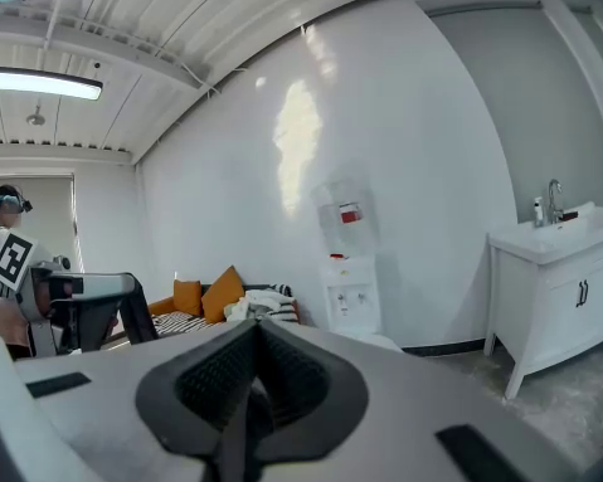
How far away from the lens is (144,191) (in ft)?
7.57

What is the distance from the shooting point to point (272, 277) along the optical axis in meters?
1.60

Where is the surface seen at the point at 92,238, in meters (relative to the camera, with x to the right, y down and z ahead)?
(-2.819, 0.031, 1.648)

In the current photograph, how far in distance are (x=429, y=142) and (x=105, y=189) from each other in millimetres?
3784

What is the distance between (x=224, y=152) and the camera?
1.61 meters

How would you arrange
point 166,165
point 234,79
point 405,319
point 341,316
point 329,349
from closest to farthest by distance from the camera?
point 329,349 < point 341,316 < point 405,319 < point 234,79 < point 166,165

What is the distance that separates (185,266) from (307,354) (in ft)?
8.06

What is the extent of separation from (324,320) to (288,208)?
0.92 metres

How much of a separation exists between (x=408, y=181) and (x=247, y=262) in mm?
1408

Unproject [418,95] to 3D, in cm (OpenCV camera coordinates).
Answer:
(80.7, -90.8, 97.9)

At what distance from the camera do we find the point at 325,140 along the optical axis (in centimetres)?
126.1

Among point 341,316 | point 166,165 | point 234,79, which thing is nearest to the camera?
point 341,316

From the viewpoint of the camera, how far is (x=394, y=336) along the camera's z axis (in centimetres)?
128.6

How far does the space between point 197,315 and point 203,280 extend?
0.41m

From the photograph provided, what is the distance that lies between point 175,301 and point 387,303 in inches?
85.09

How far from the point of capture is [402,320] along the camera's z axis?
1.25 meters

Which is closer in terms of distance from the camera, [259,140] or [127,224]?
[259,140]

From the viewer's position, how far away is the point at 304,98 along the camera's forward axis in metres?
1.25

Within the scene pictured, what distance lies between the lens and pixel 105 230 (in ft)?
5.96

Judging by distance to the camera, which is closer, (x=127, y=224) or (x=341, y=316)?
(x=341, y=316)

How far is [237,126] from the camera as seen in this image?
59.55 inches

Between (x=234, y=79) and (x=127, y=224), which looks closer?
(x=234, y=79)

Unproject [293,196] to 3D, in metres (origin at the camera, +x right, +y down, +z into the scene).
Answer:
(-0.052, -0.333, 1.420)
